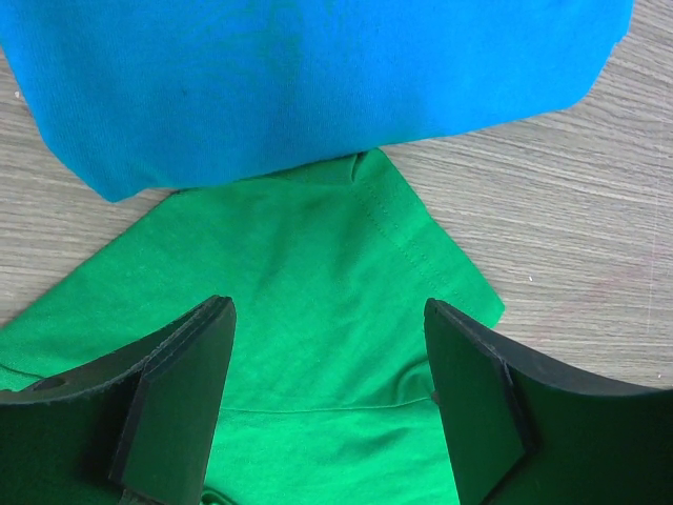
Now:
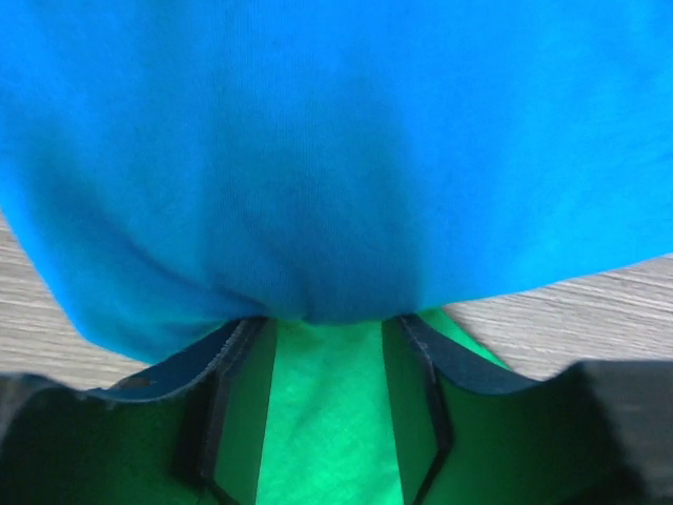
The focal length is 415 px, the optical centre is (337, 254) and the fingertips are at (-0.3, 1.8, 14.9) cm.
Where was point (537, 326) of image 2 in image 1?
[459, 191]
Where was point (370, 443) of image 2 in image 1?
[325, 302]
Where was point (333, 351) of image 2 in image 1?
[288, 215]
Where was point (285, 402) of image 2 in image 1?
[246, 265]
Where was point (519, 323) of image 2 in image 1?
[445, 188]
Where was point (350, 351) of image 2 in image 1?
[304, 217]
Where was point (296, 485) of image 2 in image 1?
[259, 347]
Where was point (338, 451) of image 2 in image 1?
[295, 312]
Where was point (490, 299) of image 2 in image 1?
[419, 164]
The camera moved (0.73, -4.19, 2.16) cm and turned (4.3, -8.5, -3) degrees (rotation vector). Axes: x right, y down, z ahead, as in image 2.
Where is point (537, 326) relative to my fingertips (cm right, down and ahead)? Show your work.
In image 1: (459, 191)
Lens distortion: small
Corrected for the turn = (459, 191) rotated by (-4.3, 8.5, 3) degrees = (531, 228)
Disparity in y = 228 - 326 = -98 px
Pixels from centre = 228 - 254 = -26 px
Depth = (focal length * move down - pixels from centre * move ahead) / disparity = (415 * (-4.19) - (-26) * 2.16) / (-98) = (-1738.85 - (-56.16)) / (-98) = -1682.69 / (-98) = 17.2 cm
Right of the camera = (x - centre x) * depth / focal length = (537 - 337) * 17.2 / 415 = 8.3 cm
Down from the camera = (y - centre y) * depth / focal length = (326 - 254) * 17.2 / 415 = 3.0 cm
Offset = (right, down, depth) - fingertips = (8.3, 3.0, 17.2) - (-0.3, 1.8, 14.9) = (8.6, 1.2, 2.3) cm
Is that point where the fingertips would close? no
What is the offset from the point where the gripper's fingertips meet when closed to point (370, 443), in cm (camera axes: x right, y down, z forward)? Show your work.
In image 1: (325, 302)
Lens distortion: small
Corrected for the turn = (325, 302) rotated by (-4.3, 8.5, 3) degrees = (384, 335)
Disparity in y = 335 - 443 = -108 px
Pixels from centre = 335 - 254 = 81 px
Depth = (focal length * move down - pixels from centre * move ahead) / disparity = (415 * (-4.19) - 81 * 2.16) / (-108) = (-1738.85 - 174.96) / (-108) = -1913.81 / (-108) = 17.7 cm
Right of the camera = (x - centre x) * depth / focal length = (370 - 337) * 17.7 / 415 = 1.4 cm
Down from the camera = (y - centre y) * depth / focal length = (443 - 254) * 17.7 / 415 = 8.1 cm
Offset = (right, down, depth) - fingertips = (1.4, 8.1, 17.7) - (-0.3, 1.8, 14.9) = (1.7, 6.3, 2.8) cm
Is that point where the fingertips would close? no
